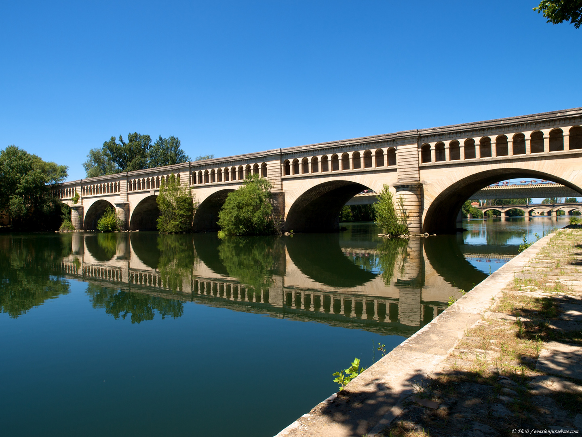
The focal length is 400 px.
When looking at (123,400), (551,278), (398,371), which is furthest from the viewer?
(551,278)

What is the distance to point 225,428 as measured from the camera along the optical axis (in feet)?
13.3

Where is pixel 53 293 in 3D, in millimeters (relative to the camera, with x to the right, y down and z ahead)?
(-6690, 2120, 11359)

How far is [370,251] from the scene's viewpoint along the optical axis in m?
21.6

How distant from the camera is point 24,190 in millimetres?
57625

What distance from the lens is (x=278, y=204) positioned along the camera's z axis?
37.1 m

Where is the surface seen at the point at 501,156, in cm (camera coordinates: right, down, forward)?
(1337, -391, 2561)

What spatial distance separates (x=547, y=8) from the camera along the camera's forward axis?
33.6 feet

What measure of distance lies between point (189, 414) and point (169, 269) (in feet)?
39.9

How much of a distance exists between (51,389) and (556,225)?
56.9 meters

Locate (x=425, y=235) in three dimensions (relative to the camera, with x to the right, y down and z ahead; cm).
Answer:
(985, 126, 2961)

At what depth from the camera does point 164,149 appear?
76688mm

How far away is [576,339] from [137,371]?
18.1 ft

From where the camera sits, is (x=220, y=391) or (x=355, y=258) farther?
(x=355, y=258)

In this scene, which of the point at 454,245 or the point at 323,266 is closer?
the point at 323,266

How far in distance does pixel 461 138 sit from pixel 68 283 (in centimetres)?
2479

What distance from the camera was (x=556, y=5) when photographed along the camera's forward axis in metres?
10.0

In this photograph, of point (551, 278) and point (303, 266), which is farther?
point (303, 266)

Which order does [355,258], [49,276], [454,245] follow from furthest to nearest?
[454,245]
[355,258]
[49,276]

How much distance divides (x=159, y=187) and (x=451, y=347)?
164 feet

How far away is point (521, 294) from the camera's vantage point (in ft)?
23.1

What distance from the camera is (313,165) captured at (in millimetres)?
36406

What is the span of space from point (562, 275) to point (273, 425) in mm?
7622
